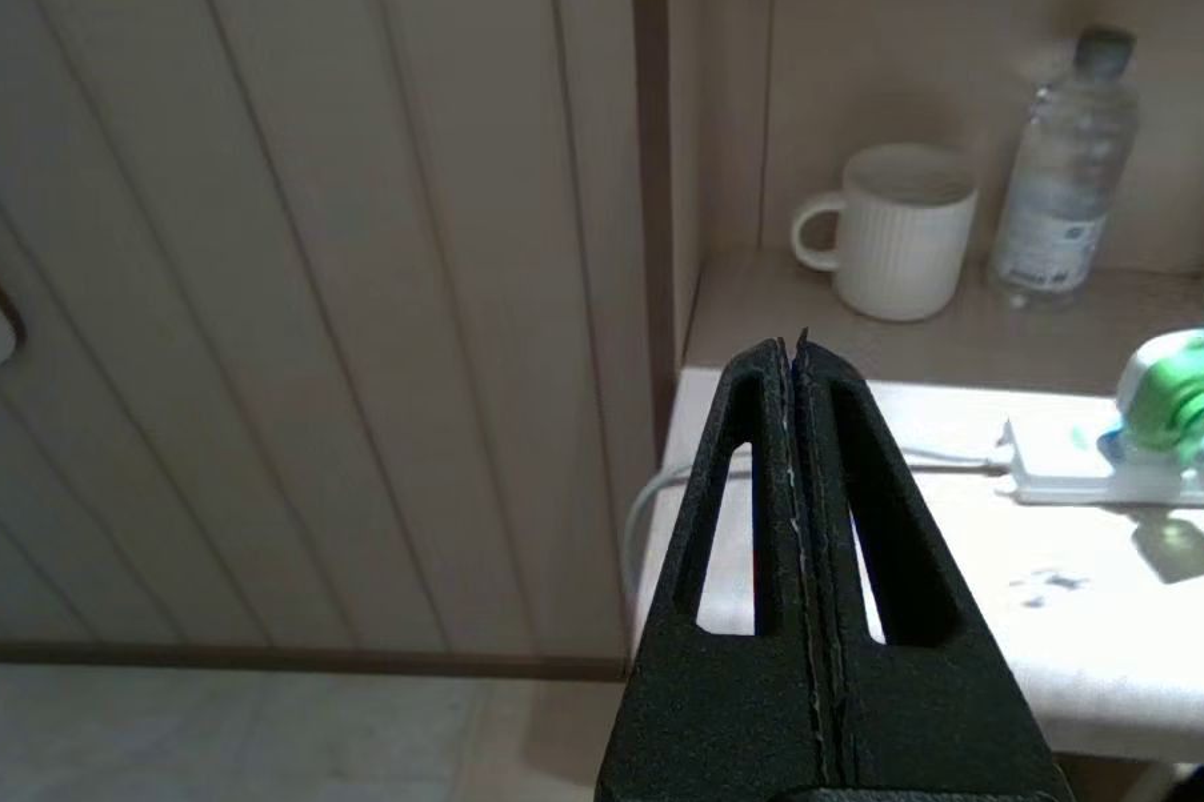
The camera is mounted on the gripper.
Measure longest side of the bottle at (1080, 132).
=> 182mm
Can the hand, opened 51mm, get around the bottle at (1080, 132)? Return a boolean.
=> false
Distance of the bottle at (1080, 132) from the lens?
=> 534mm
